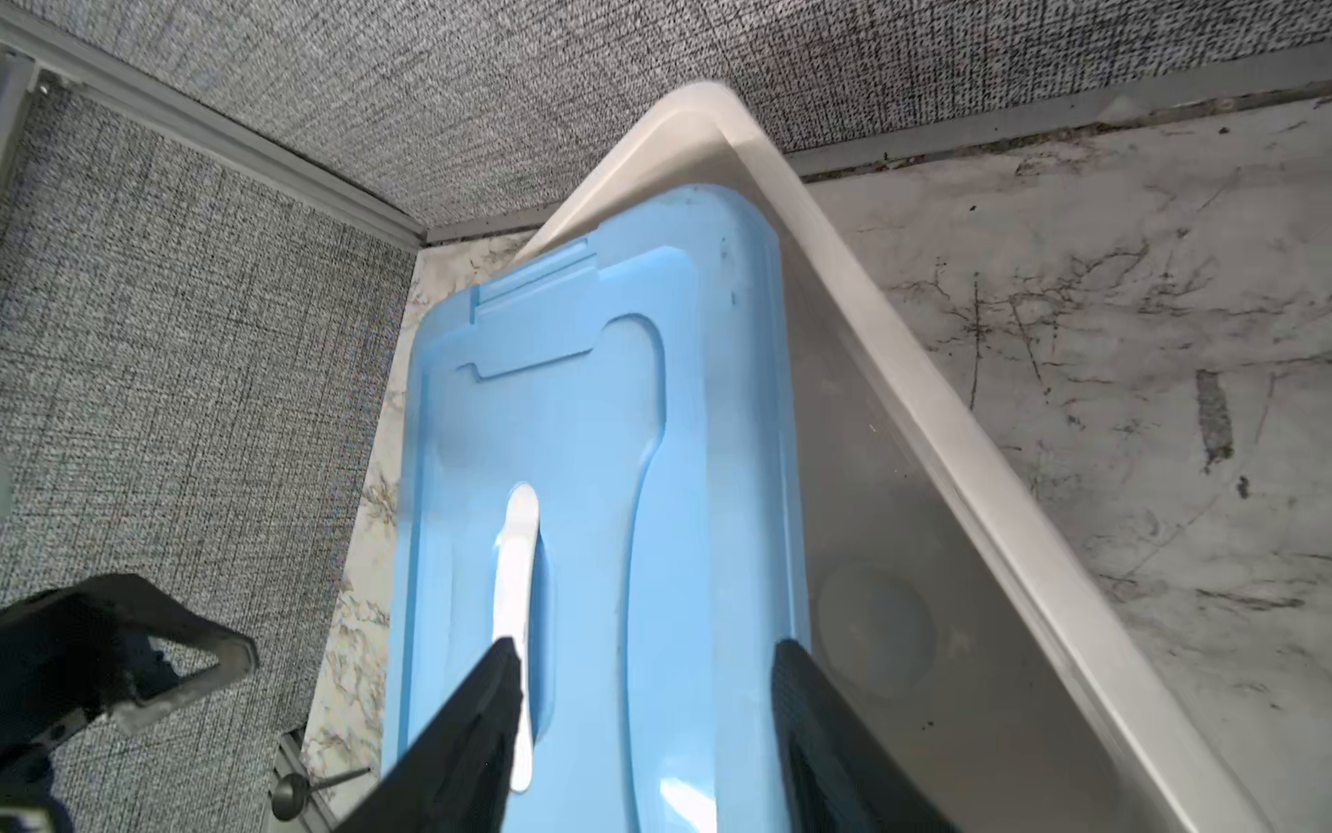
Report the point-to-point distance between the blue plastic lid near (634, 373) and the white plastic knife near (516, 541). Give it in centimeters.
9.1 centimeters
